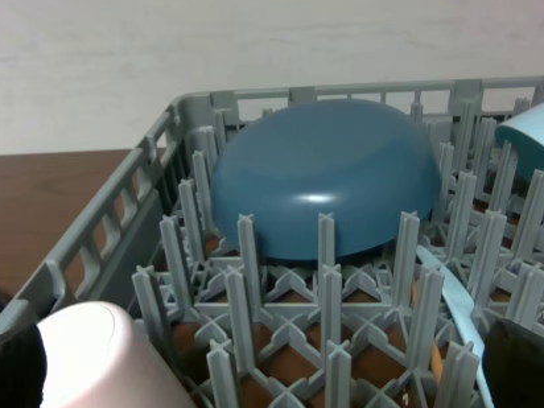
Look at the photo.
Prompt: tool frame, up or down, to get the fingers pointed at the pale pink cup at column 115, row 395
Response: down

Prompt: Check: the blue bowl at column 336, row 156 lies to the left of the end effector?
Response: no

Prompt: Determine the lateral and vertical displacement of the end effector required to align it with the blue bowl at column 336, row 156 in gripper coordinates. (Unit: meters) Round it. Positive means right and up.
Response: 0.05, -0.03

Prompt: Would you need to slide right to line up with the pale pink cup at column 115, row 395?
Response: no

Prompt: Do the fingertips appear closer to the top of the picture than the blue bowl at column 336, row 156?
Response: no

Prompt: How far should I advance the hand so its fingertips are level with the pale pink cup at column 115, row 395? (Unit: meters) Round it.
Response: 0.05

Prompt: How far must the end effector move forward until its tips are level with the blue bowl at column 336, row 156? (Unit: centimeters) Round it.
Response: 23

